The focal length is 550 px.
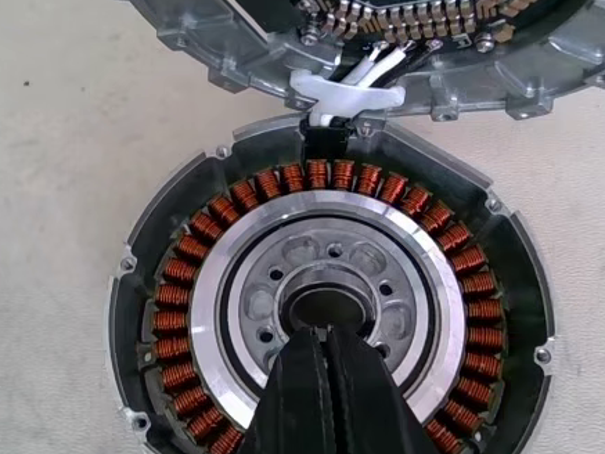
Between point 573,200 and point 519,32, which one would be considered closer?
point 519,32

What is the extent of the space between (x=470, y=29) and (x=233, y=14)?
40 mm

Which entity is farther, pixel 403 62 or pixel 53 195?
pixel 53 195

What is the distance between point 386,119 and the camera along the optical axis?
123 mm

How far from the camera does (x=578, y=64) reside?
0.314 ft

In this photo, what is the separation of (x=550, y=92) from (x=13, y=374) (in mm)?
137

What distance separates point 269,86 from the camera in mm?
117

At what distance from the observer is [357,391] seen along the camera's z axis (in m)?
0.075

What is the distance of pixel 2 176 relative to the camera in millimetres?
152

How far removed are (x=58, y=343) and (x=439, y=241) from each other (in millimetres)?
97

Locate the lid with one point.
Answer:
(378,0)

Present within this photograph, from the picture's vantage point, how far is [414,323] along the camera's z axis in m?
0.112

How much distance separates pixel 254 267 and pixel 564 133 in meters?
0.099

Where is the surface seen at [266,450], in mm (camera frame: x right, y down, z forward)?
(-4, 28, 66)

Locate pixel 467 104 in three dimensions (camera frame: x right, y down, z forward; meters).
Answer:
(0.034, -0.025, 0.116)

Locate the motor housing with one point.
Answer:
[331,305]

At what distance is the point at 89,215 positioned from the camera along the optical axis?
0.487 feet

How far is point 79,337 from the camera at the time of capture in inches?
5.32
